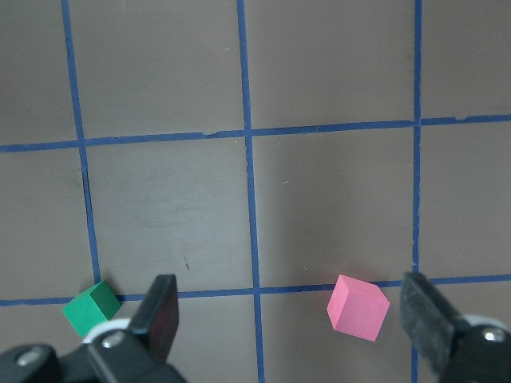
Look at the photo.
> Would pulling the pink cube at 357,307 to the left bring it closer to the centre of the photo?
yes
> From the camera's view, does putting your hand on the right side of the pink cube at 357,307 and pushing move the pink cube at 357,307 toward the green cube at 94,306?
yes
> Which way should the gripper move sideways to back away from the green cube at 94,306, left or right, from the camera's view?
right
